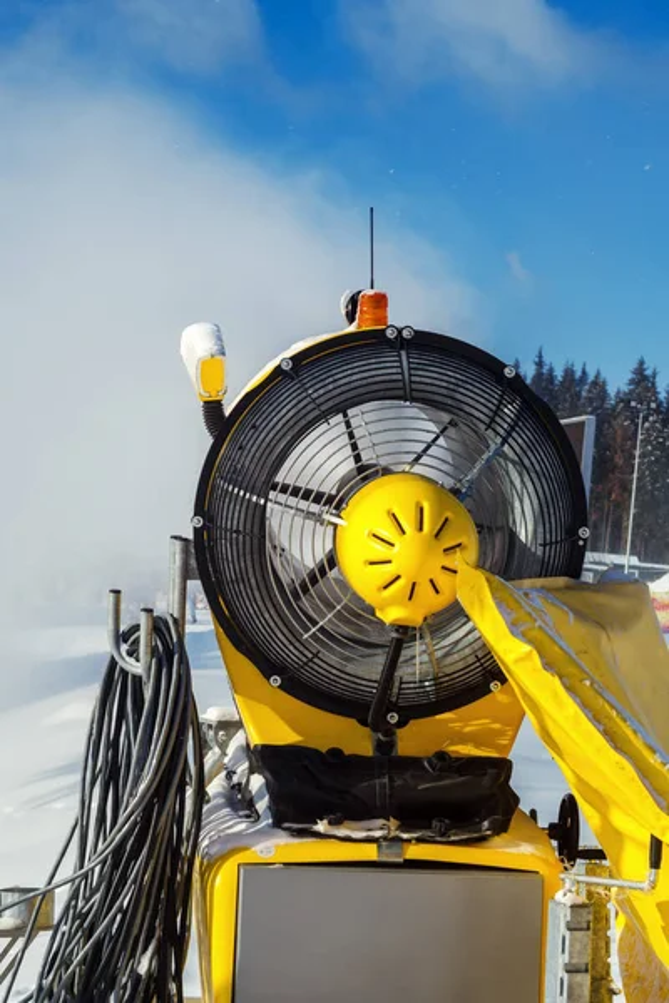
**Let me know the depth of the black rubber cover at pixel (388, 789). (Unit: meters) Just the number.**
3.44

**Give the depth of the snow cannon relative to the camera. (Unit: meters) Just the number.**
3.69

**The yellow nozzle at pixel (405, 547) is how far from the camera in meters? Just the number.**
3.26

